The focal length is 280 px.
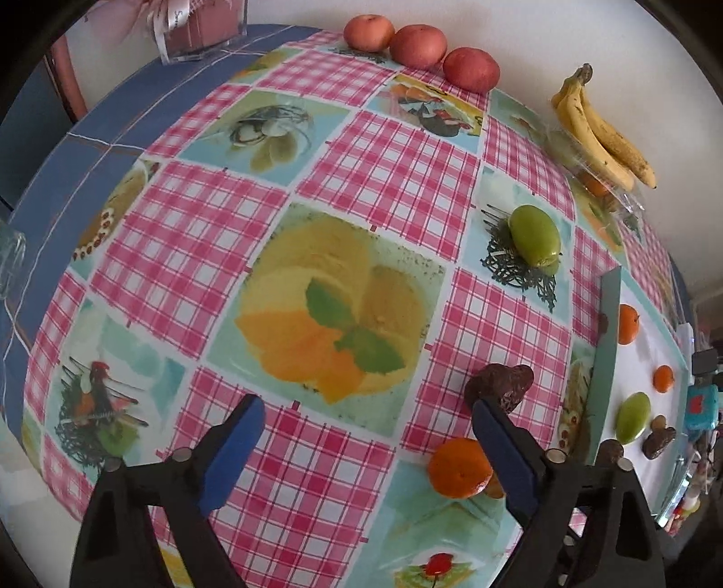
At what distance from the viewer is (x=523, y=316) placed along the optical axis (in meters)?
0.183

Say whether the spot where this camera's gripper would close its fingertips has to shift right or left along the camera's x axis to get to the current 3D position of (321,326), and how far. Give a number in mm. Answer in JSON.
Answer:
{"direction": "left", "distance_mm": 25}

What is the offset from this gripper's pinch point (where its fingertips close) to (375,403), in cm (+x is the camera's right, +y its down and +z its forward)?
(0.5, 1.3, 1.9)

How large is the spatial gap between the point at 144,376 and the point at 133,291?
58 millimetres

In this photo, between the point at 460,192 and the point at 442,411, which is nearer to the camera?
the point at 442,411

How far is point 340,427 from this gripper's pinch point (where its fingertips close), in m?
0.031

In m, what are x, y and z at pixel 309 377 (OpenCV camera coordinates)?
(-0.031, 0.032, 0.147)

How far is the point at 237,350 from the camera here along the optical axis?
0.143 meters

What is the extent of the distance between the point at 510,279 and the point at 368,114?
0.630 ft

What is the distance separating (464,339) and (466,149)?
18.3 centimetres

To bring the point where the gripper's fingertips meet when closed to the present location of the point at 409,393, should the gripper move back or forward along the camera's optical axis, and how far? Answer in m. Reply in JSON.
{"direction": "forward", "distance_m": 0.024}

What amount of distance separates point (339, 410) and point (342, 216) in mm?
121

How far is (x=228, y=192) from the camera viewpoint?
16.5 cm

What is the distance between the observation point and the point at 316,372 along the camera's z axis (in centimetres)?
14.8

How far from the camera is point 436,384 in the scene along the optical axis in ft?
0.522

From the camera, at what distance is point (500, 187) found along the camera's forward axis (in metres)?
0.211

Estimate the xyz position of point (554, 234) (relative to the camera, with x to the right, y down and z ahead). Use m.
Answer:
(0.144, -0.064, 0.170)

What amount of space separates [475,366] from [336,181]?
0.159 m

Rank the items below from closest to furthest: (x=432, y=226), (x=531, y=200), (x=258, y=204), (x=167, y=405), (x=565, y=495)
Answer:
(x=565, y=495), (x=167, y=405), (x=258, y=204), (x=432, y=226), (x=531, y=200)

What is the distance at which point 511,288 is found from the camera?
0.188m

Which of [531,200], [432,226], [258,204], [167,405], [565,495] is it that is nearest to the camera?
[565,495]

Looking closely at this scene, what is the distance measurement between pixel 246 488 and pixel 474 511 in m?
0.143

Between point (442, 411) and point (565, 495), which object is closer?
point (565, 495)

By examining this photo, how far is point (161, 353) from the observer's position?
132 mm

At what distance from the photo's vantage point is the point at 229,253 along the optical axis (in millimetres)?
155

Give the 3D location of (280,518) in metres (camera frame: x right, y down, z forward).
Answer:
(-0.047, 0.111, 0.120)

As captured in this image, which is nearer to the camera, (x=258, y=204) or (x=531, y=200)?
(x=258, y=204)
